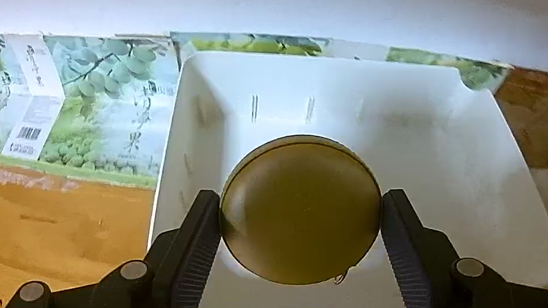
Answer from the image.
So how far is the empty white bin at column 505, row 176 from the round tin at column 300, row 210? The estimated distance from the round tin at column 300, row 210 to the empty white bin at column 505, row 176 is 29 cm.
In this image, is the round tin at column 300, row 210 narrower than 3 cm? no
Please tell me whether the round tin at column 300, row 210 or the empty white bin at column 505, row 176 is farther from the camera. Comparing how far the round tin at column 300, row 210 and the empty white bin at column 505, row 176 are from the camera, the farther is the empty white bin.
